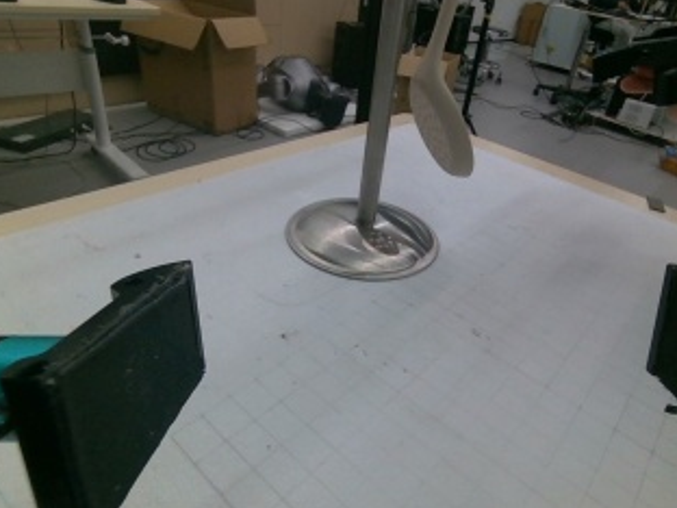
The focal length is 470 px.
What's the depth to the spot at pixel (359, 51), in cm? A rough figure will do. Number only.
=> 303
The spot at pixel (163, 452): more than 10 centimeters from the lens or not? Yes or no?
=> Yes.
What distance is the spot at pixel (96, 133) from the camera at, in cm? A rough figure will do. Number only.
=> 194
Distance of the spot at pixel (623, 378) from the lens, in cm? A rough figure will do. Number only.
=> 33
